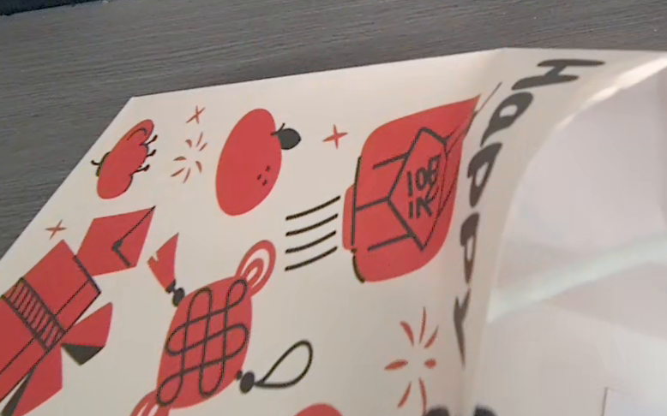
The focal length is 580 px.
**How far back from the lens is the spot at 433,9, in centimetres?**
41.6 centimetres

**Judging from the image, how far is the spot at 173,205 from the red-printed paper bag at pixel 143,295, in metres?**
0.036 metres

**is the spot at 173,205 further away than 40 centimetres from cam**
no

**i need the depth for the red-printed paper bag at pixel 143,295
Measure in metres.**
0.228 metres

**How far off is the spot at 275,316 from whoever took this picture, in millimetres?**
201 millimetres

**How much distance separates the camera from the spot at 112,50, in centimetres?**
46.8 centimetres

